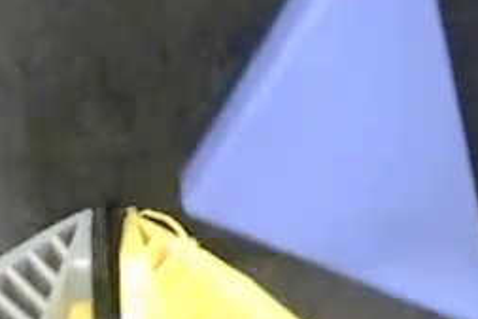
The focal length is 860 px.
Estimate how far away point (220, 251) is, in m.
0.118
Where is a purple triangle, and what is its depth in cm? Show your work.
Location: (365, 119)
Edges: (205, 136), (453, 86)
Apparent size = √((453 − 205)² + (136 − 86)²) = 253 px
Real size ≈ 3.1 cm
Depth = focal length × real size / apparent size = 860 × 3.1 / 253 = 10.5 cm
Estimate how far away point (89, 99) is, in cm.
10.7
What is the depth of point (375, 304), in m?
0.125
